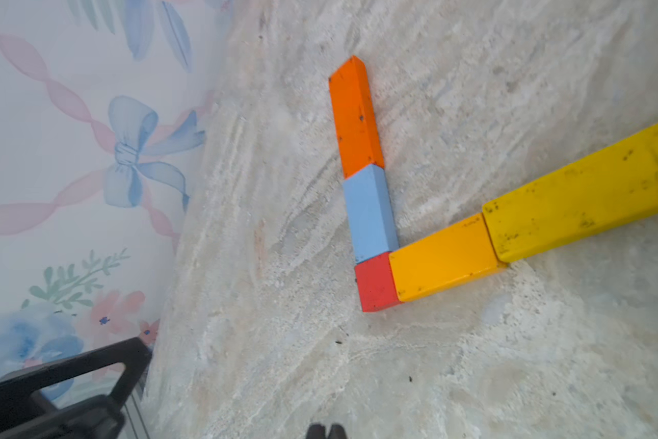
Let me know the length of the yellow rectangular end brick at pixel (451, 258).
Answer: close to 59 millimeters
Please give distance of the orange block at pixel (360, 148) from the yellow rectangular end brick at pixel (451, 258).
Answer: I get 103 millimeters.
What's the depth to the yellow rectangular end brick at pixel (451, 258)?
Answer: Looks like 188 millimeters.
